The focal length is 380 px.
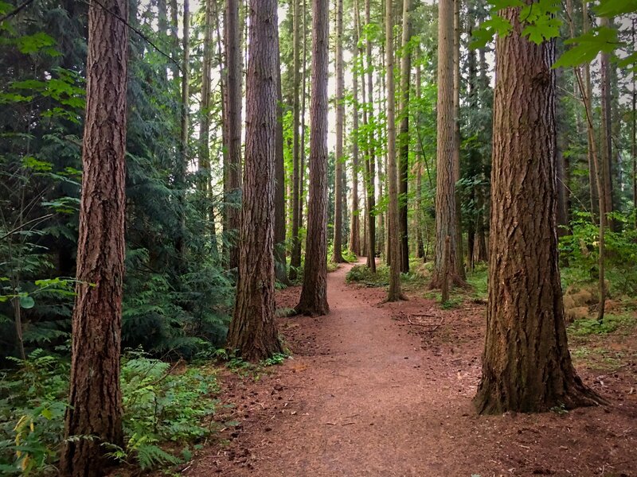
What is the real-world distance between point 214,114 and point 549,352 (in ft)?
56.7

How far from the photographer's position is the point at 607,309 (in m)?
7.62

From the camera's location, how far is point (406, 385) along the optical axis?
5.31 metres

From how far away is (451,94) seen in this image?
37.7 ft

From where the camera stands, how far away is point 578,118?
961 inches

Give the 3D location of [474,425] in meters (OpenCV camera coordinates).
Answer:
(1.53, 1.84, 3.69)

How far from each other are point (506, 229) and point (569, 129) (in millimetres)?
15854

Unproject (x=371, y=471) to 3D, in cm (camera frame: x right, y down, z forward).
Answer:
(45, 200, 322)

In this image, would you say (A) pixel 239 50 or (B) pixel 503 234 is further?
(A) pixel 239 50

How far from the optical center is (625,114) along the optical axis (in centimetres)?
1516

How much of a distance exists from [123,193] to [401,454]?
138 inches

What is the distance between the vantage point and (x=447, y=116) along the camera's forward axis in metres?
11.4

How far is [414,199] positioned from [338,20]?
833 cm

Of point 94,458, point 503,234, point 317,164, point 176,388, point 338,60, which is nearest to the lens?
point 94,458

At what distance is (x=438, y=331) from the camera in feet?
27.0

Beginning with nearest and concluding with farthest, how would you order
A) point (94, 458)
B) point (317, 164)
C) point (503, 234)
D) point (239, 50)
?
1. point (94, 458)
2. point (503, 234)
3. point (317, 164)
4. point (239, 50)

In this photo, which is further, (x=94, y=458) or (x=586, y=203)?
(x=586, y=203)

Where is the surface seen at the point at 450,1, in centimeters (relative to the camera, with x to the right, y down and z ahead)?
(374, -674, 1064)

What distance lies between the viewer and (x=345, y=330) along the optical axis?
8664 mm

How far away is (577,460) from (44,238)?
7.53m

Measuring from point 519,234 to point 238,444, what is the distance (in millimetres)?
3496

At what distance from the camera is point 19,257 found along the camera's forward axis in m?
4.41

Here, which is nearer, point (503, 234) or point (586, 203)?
point (503, 234)
